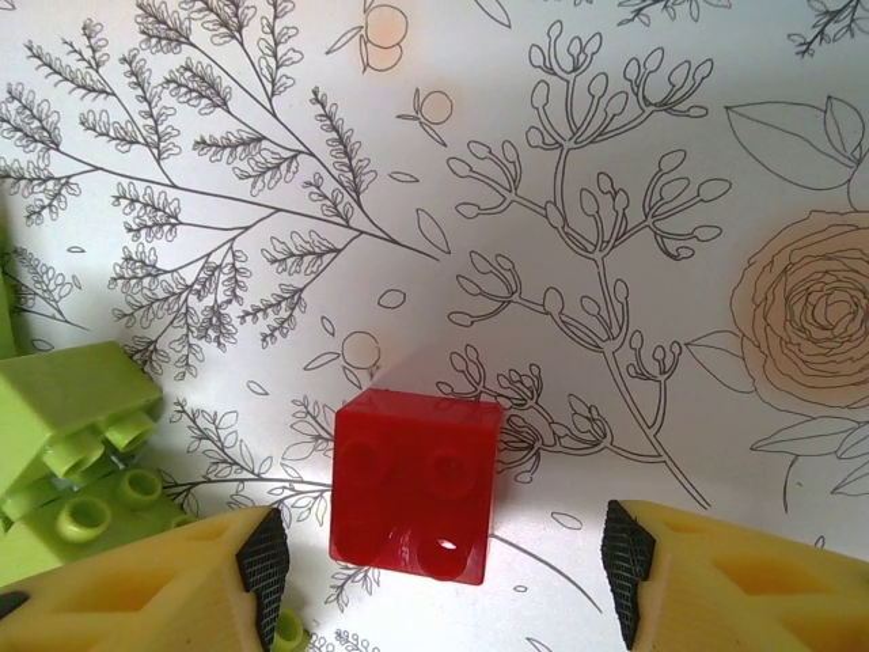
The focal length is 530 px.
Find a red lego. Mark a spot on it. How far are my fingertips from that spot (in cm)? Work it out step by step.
Where the fingertips would meet: at (445, 527), depth ≈ 9.3 cm
Red lego: at (414, 454), depth ≈ 9.9 cm
Forward = object depth - fingertip depth = 9.9 - 9.3 = 0.6 cm
Right of the fingertips ≈ -0.6 cm
Down from the fingertips ≈ -1.2 cm
Distance = sqrt(forward^2 + right^2 + down^2) = sqrt(0.6^2 + (-0.6)^2 + (-1.2)^2) = 1.5 cm
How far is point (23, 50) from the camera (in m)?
0.13
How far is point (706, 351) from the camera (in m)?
0.11
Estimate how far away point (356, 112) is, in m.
0.11
